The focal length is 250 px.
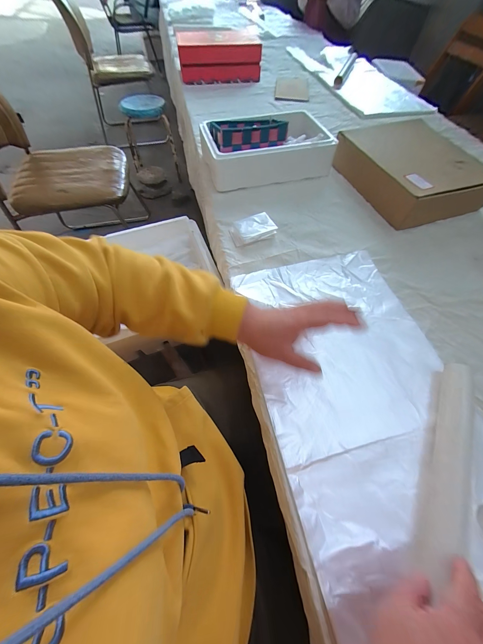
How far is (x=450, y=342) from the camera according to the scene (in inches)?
17.13

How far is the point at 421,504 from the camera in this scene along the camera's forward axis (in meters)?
0.314

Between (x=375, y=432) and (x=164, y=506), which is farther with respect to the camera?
(x=375, y=432)

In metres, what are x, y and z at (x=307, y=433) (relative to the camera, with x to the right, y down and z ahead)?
(0.094, 0.161, 0.355)

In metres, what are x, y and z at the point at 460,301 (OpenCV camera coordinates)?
(0.419, -0.040, 0.478)

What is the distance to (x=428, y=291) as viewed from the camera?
0.486 metres

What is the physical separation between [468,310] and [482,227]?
10.40 inches

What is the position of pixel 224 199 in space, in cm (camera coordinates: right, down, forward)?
(-4.6, -32.4, 65.4)

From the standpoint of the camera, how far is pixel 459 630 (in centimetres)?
19.8

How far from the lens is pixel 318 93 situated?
0.923 m

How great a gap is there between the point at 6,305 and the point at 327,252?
518 millimetres

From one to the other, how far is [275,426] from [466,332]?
388mm

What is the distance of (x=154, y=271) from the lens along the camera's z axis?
0.321 m

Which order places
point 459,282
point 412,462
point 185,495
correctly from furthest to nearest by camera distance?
1. point 459,282
2. point 412,462
3. point 185,495

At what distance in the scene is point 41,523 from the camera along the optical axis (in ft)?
0.464

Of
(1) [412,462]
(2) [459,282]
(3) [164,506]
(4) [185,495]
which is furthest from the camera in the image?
(2) [459,282]

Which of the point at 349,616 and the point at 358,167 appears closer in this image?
the point at 349,616

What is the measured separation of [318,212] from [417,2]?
171.1 cm

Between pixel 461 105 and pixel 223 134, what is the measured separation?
1.465m

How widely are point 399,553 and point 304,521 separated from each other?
0.364ft

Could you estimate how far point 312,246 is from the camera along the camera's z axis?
0.545m

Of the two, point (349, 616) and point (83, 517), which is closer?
point (83, 517)

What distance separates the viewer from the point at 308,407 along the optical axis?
0.375 meters
